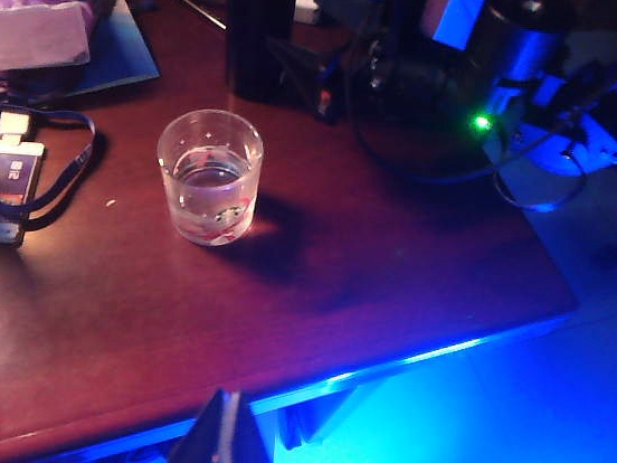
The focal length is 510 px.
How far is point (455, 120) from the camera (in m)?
0.42
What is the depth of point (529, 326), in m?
0.43
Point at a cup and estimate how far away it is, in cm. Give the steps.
Pixel: (210, 150)
Edges: (210, 110), (210, 245)
Apparent size = 245 - 110 = 135 px
Real size ~ 11.2 cm
Depth = focal length * real size / apparent size = 510 * 11.2 / 135 = 42.3 cm
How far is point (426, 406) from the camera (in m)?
1.16
